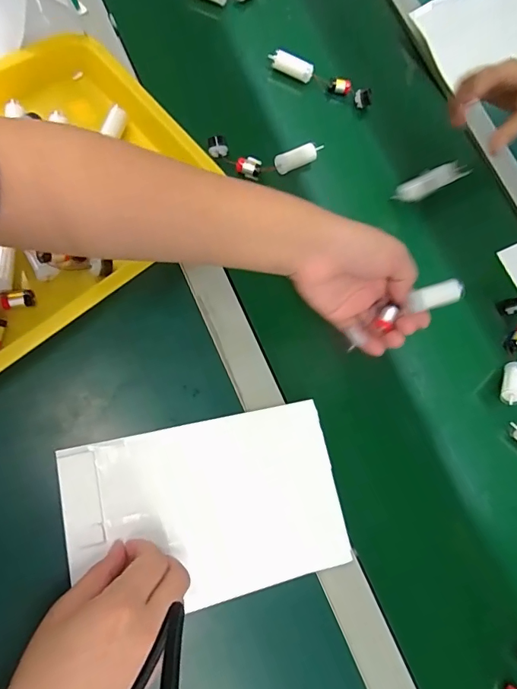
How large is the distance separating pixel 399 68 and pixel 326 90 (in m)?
0.144

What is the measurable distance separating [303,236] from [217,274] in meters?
0.126

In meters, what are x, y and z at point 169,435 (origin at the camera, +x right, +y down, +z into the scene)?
(-0.082, 0.083, 0.399)

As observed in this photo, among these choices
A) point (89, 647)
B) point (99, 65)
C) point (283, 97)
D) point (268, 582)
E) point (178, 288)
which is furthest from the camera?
point (283, 97)

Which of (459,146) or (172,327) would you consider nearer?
(172,327)

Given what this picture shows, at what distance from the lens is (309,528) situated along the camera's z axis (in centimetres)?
40.1

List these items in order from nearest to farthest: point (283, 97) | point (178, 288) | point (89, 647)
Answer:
point (89, 647)
point (178, 288)
point (283, 97)

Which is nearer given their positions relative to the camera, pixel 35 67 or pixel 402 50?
pixel 35 67

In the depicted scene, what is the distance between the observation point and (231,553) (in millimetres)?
387

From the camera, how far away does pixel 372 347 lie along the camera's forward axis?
1.334ft

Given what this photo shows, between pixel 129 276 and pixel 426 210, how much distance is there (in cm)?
41.4

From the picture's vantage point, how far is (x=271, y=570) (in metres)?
0.385

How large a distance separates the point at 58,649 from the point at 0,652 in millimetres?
75

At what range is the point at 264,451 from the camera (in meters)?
0.411

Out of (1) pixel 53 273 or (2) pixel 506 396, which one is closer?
(1) pixel 53 273

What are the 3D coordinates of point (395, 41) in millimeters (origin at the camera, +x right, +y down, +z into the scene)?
(198, -436, 628)

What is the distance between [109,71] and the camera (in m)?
0.476

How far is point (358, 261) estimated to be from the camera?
36.6 centimetres

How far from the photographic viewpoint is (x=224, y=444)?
1.333 ft

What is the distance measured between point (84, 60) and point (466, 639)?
742 mm

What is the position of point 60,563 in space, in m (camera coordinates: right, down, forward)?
(-0.162, 0.179, 0.356)

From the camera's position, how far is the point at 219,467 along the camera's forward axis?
1.320ft

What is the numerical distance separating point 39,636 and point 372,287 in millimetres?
372
